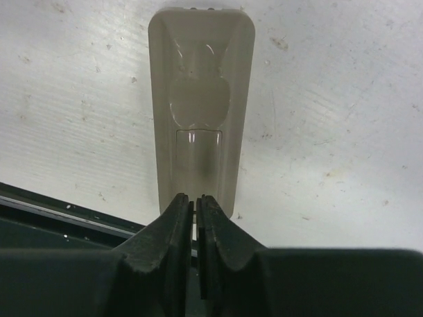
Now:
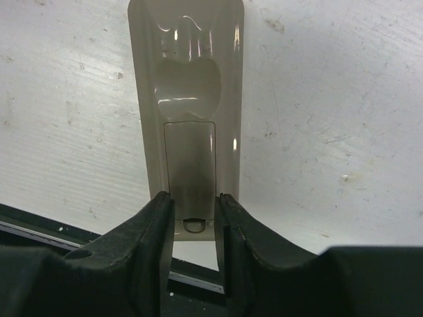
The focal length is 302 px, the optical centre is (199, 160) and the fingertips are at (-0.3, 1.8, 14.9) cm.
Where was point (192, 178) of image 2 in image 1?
[198, 175]
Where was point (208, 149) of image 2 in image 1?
[214, 153]
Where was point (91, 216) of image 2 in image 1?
[101, 198]
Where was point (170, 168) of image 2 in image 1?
[180, 166]
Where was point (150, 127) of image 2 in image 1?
[163, 131]
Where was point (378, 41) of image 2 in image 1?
[368, 62]
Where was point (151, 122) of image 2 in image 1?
[164, 127]
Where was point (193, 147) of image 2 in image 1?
[201, 151]
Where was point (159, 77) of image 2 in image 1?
[175, 91]
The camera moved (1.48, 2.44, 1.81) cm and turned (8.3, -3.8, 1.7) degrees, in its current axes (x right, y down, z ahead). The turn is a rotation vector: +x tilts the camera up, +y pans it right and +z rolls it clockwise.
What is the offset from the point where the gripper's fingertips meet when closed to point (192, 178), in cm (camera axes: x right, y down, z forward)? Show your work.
Match in image 1: (198, 175)
Lens distortion: small
Corrected for the turn = (198, 175) rotated by (-8.3, 3.8, -1.7) degrees = (219, 219)
Disparity in y = 219 − 178 = 41 px
Pixels from centre = 219 − 160 = 59 px
Depth = (focal length × move down − pixels from centre × move ahead) / disparity = (302 × 2.44 − 59 × 1.81) / 41 = (736.88 − 106.79) / 41 = 630.09 / 41 = 15.4 cm
Right of the camera = (x − centre x) × depth / focal length = (192 − 199) × 15.4 / 302 = -0.4 cm
Down from the camera = (y − centre y) × depth / focal length = (178 − 160) × 15.4 / 302 = 0.9 cm
Offset = (right, down, depth) − fingertips = (-0.4, 0.9, 15.4) − (-0.3, 1.8, 14.9) = (-0.1, -0.9, 0.5) cm
Between the fingers? maybe
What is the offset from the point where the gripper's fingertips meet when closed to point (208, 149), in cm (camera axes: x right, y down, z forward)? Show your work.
Match in image 1: (214, 153)
Lens distortion: small
Corrected for the turn = (214, 153) rotated by (-8.3, 3.8, -1.7) degrees = (235, 196)
Disparity in y = 196 − 149 = 47 px
Pixels from centre = 196 − 160 = 36 px
Depth = (focal length × move down − pixels from centre × move ahead) / disparity = (302 × 2.44 − 36 × 1.81) / 47 = (736.88 − 65.16) / 47 = 671.72 / 47 = 14.3 cm
Right of the camera = (x − centre x) × depth / focal length = (208 − 199) × 14.3 / 302 = 0.4 cm
Down from the camera = (y − centre y) × depth / focal length = (149 − 160) × 14.3 / 302 = -0.5 cm
Offset = (right, down, depth) − fingertips = (0.4, -0.5, 14.3) − (-0.3, 1.8, 14.9) = (0.7, -2.3, -0.6) cm
Between the fingers? no
